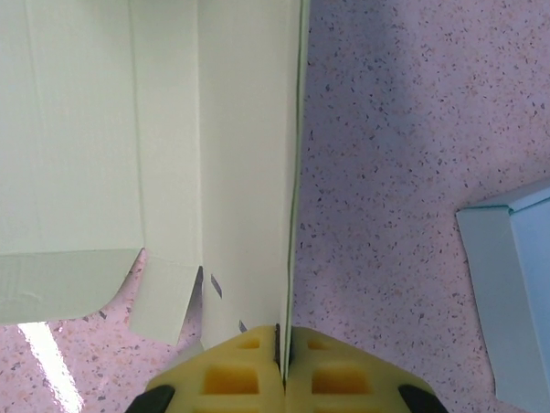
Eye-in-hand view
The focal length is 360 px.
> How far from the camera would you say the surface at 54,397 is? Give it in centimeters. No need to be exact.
approx. 20 cm
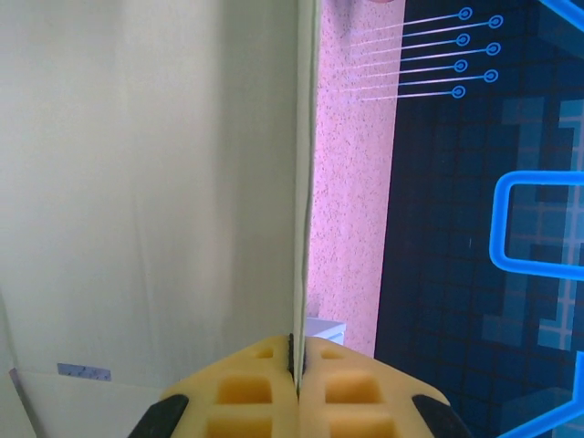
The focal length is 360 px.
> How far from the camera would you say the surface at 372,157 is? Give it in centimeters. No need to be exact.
approx. 46 cm
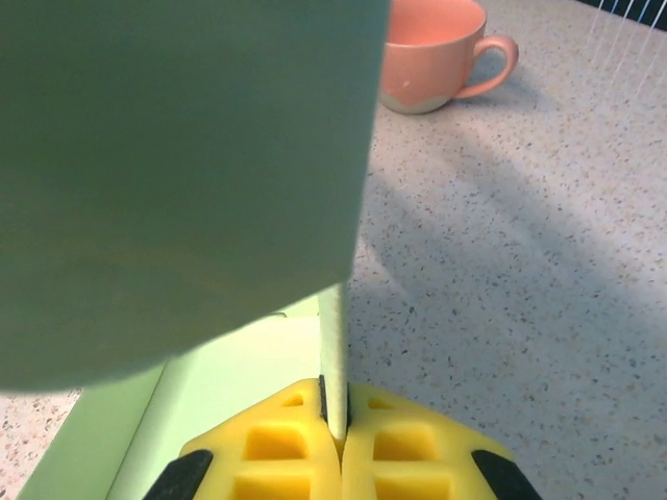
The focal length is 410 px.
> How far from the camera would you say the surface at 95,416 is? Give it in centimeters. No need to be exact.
approx. 17 cm
